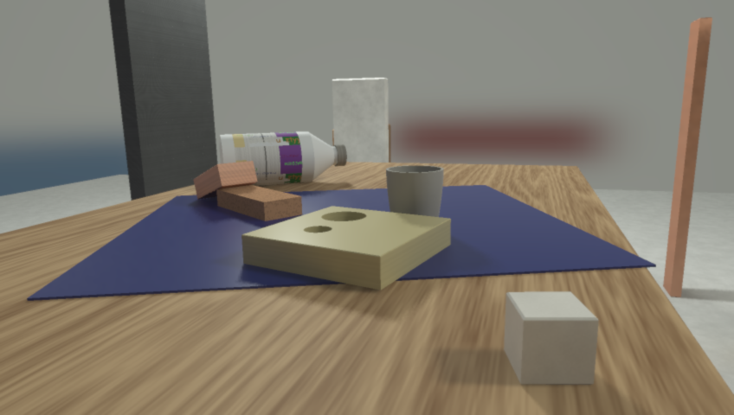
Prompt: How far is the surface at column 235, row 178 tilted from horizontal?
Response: 72 degrees

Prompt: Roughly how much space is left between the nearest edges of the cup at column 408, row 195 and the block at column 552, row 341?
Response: 19 cm

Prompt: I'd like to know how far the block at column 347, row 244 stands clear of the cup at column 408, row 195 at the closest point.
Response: 1 cm

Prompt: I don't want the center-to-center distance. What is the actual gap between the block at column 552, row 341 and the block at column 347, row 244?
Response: 9 cm

